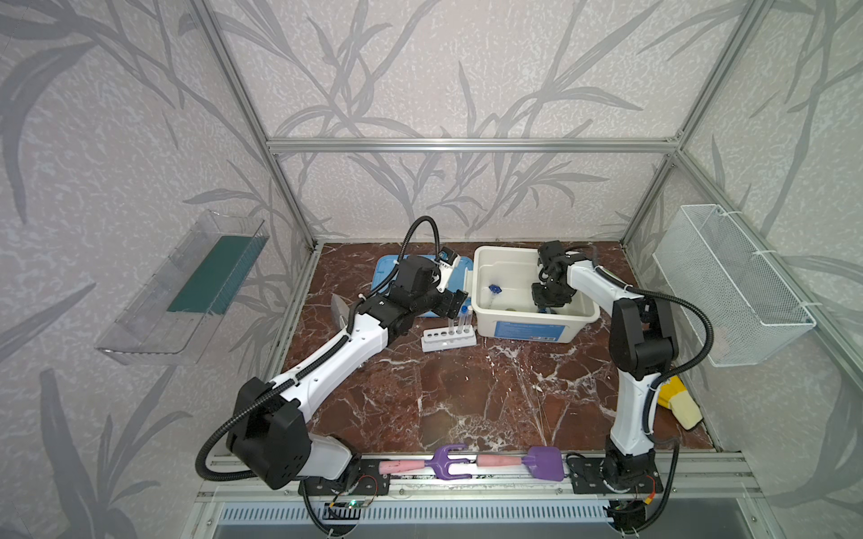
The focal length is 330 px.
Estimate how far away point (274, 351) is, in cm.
102.1
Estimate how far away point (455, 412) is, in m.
0.852
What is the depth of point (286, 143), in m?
0.964
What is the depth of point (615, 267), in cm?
118.1
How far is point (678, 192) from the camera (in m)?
1.018
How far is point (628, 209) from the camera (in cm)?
119.6
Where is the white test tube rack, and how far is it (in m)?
(433, 340), 0.954 m
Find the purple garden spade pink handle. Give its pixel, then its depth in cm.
(544, 463), 77.5 cm
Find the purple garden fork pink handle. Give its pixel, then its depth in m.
(440, 462), 0.763 m
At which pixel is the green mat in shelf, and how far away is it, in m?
(221, 273), 0.662 m
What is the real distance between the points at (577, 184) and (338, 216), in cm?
84.8
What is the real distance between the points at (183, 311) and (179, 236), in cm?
16.3
